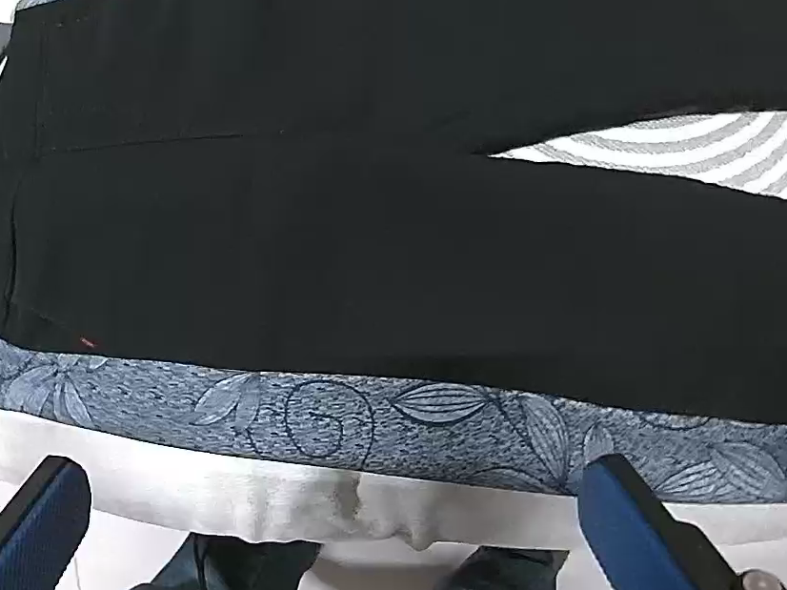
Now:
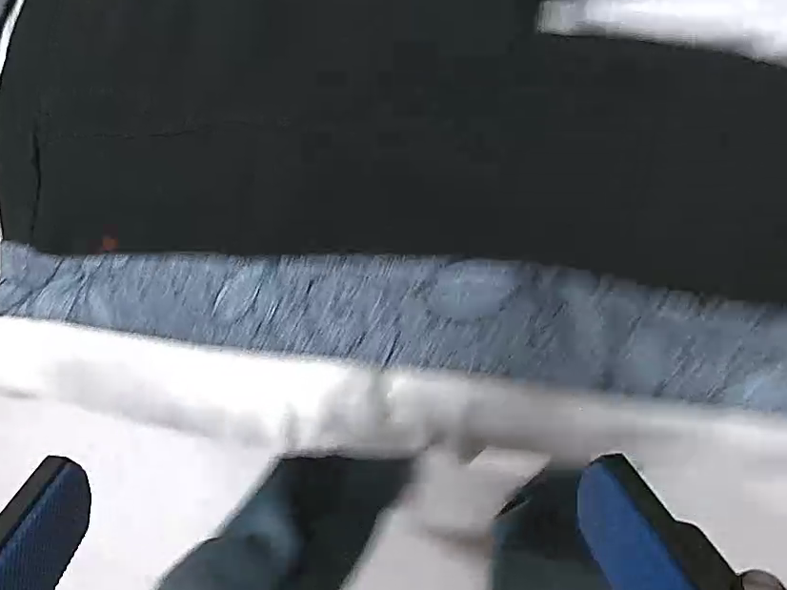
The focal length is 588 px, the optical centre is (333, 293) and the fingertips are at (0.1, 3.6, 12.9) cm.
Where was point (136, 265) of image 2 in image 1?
[116, 367]
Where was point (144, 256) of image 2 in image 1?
[124, 360]
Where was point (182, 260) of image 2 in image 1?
[164, 367]
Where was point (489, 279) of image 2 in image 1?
[462, 390]
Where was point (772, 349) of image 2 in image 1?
[711, 442]
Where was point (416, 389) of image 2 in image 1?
[384, 488]
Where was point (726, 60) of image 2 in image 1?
[676, 182]
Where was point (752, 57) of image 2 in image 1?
[701, 179]
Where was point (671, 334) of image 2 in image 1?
[623, 431]
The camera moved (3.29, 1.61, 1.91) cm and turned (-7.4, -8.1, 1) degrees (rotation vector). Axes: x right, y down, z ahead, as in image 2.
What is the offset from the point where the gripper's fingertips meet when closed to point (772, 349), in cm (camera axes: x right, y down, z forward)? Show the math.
Match in image 1: (711, 442)
Lens distortion: too large to triangulate
Estimated depth: about 20.1 cm
Right of the camera: about 19.0 cm
Down from the camera: about 2.4 cm
From the fingertips = (right, down, depth) - fingertips = (19.0, 2.4, 20.1) - (0.1, 3.6, 12.9) = (18.9, -1.2, 7.2) cm
Between the fingers? no
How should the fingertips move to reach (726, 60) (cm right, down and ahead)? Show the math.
Match in image 1: (676, 182)
Lens distortion: too large to triangulate
Estimated depth: about 18.9 cm
Right of the camera: about 16.3 cm
Down from the camera: about -9.7 cm
From the fingertips = (right, down, depth) - fingertips = (16.3, -9.7, 18.9) - (0.1, 3.6, 12.9) = (16.2, -13.3, 6.0) cm
Between the fingers? no
